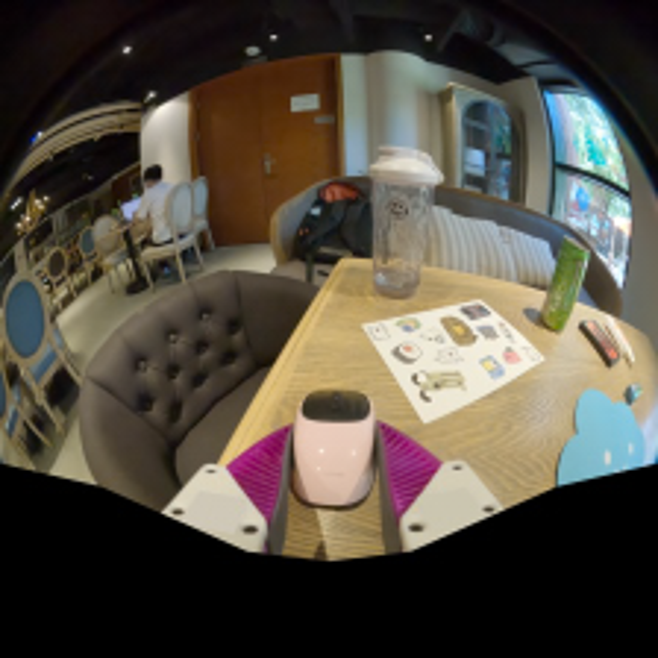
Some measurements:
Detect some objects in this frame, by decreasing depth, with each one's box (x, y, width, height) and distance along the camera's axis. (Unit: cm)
- wooden door: [194, 56, 147, 188]; 236.5 cm
- blue upholstered chair: [191, 176, 23, 74]; 216.0 cm
- blue upholstered chair: [141, 182, 62, 109]; 180.4 cm
- black backpack: [294, 182, 79, 100]; 108.1 cm
- striped cushion: [426, 206, 91, 76]; 95.1 cm
- striped cushion: [499, 226, 56, 65]; 89.3 cm
- brown tufted armchair: [79, 270, 238, 241]; 44.1 cm
- clear plastic cup: [370, 147, 74, 153]; 26.6 cm
- sticker sheet: [364, 300, 179, 123]; 26.5 cm

